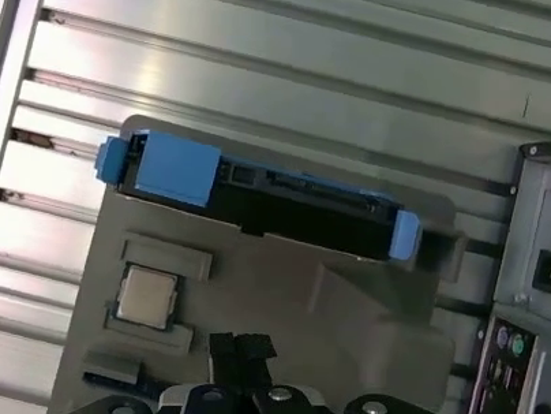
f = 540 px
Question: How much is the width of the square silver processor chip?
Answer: 3.3 cm

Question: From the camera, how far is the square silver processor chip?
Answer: 32.6 cm

